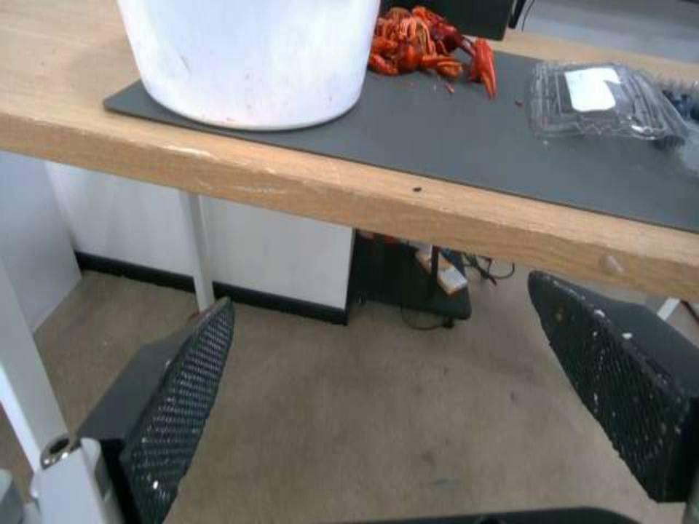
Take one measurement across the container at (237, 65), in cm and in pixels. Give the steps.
Real span ≈ 16.4 cm
Opposite edges: (137, 65), (366, 65)
Span in pixels = 366 − 137 = 229 px
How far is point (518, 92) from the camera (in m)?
0.399
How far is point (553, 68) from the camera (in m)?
0.400
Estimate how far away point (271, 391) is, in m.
0.988
